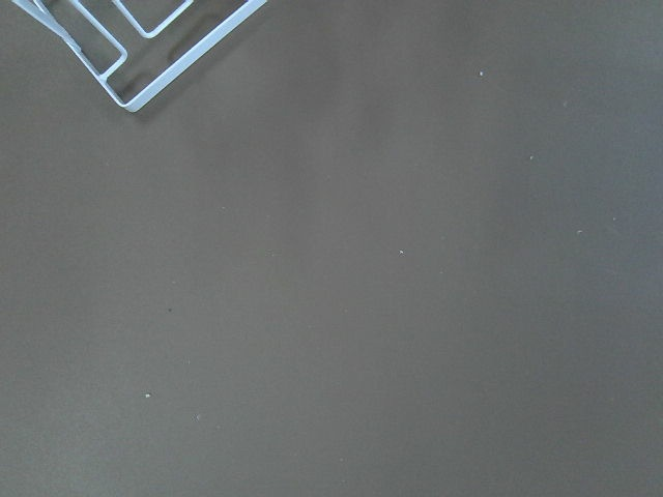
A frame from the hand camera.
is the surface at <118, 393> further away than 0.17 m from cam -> yes
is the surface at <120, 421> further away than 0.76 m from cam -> no
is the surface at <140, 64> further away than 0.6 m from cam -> no
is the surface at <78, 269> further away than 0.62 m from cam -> no
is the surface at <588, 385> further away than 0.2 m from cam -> yes
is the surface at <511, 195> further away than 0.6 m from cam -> no
